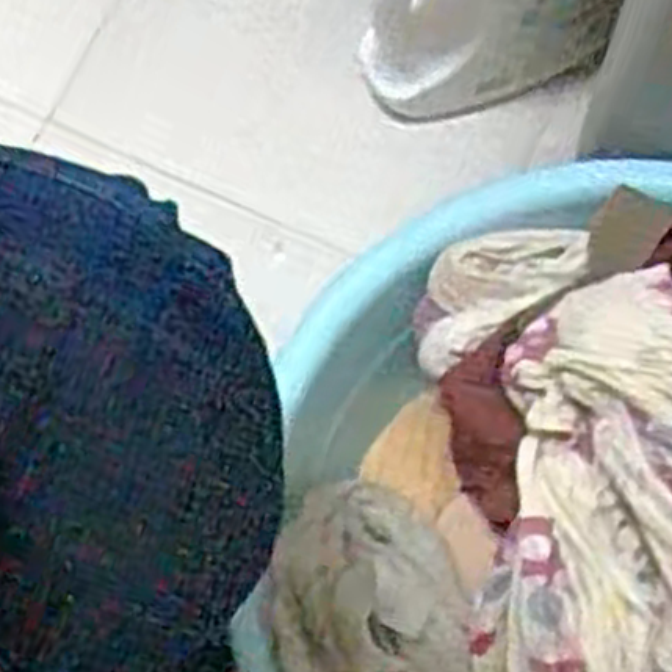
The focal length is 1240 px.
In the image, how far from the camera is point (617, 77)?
0.784m

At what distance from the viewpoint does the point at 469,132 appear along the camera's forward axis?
84.9 cm

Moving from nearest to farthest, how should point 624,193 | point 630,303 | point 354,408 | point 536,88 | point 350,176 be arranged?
point 630,303 → point 624,193 → point 354,408 → point 536,88 → point 350,176

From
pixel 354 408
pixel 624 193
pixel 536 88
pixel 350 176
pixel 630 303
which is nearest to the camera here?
pixel 630 303

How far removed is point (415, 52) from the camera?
30.36 inches

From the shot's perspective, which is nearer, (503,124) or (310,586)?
(310,586)

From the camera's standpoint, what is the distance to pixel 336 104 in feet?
2.891

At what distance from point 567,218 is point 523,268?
0.046m

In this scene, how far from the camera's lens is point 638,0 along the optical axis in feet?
2.487

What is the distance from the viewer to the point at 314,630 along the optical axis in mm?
559

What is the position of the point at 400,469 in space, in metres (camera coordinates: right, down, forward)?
(0.038, 0.077, 0.721)

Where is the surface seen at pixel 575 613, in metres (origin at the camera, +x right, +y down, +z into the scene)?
(0.103, 0.119, 0.532)

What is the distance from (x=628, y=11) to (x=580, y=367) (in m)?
0.321

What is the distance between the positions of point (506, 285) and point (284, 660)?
20.7cm

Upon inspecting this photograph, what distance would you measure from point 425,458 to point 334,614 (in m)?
0.175

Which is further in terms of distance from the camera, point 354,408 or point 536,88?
point 536,88

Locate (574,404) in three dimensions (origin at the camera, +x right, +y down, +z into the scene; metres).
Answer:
(0.109, 0.032, 0.565)

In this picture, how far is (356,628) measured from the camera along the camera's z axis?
562mm

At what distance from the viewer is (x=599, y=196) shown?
2.088 feet

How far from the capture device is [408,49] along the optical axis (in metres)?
0.776

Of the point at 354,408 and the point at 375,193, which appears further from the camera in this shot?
the point at 375,193

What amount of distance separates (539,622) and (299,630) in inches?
4.20

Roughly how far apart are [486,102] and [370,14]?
99mm
